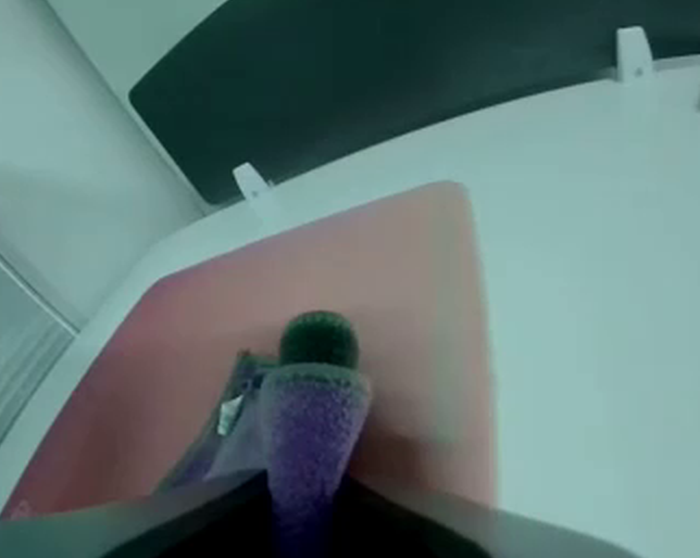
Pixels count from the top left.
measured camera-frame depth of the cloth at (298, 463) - 8.4 centimeters
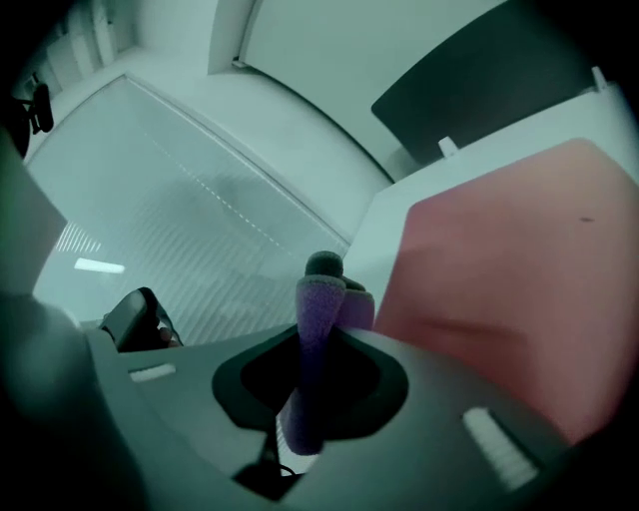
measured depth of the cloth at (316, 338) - 9.0 centimeters
